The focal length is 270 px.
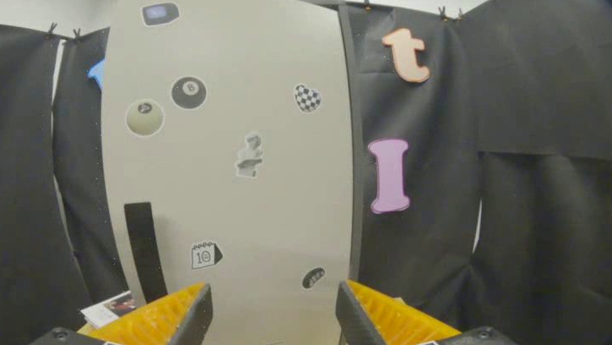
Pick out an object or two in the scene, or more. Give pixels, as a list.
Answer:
- shoe cabinet door [234, 185]

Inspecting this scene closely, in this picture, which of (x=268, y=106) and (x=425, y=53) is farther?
(x=425, y=53)

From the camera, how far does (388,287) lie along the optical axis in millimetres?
1080

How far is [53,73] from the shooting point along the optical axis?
2.470 feet

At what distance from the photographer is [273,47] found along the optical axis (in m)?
0.350

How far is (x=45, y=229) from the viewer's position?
689 millimetres

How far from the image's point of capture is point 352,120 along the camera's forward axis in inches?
17.31

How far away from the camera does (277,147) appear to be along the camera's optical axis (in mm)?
364

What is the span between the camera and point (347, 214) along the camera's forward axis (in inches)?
17.65

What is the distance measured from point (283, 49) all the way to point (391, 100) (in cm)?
76.2

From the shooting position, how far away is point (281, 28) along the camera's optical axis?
1.164 ft

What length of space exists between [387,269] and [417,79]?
90.7cm

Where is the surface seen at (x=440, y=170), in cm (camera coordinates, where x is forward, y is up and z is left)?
(101.6, 1.3, -55.2)

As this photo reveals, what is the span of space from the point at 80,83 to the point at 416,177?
155.5 centimetres

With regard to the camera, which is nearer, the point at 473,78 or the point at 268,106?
the point at 268,106

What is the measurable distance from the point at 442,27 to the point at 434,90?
0.393 meters

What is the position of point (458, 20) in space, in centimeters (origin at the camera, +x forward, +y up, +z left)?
(87.9, 77.4, -72.5)

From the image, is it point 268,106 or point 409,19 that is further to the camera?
point 409,19
